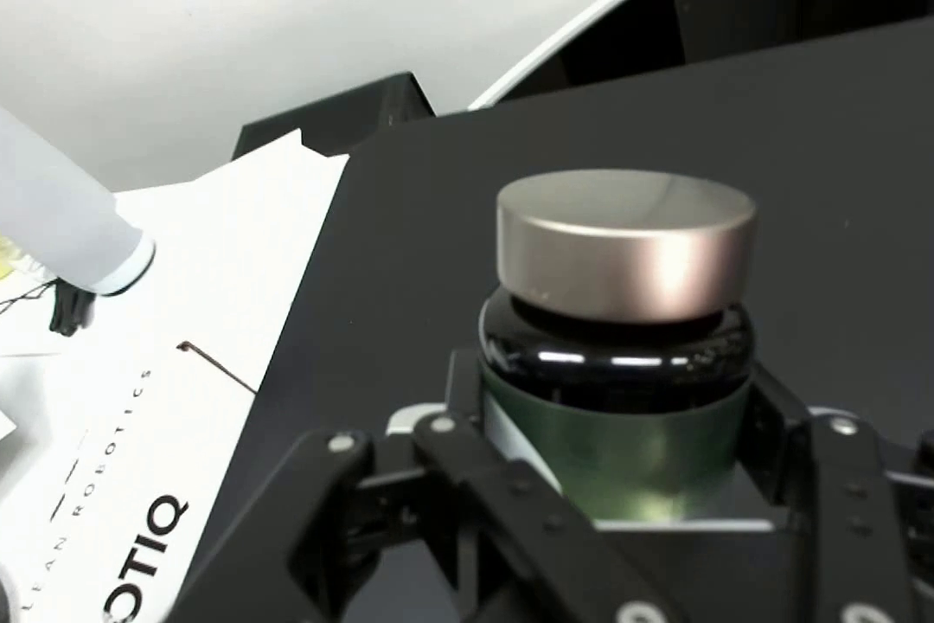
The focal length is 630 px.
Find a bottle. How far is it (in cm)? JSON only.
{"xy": [618, 336], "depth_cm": 13.3}
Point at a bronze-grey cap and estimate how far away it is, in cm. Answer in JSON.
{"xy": [622, 240], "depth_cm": 12.2}
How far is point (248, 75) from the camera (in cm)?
142.7
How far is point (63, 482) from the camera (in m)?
0.46
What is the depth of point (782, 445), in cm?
13.1
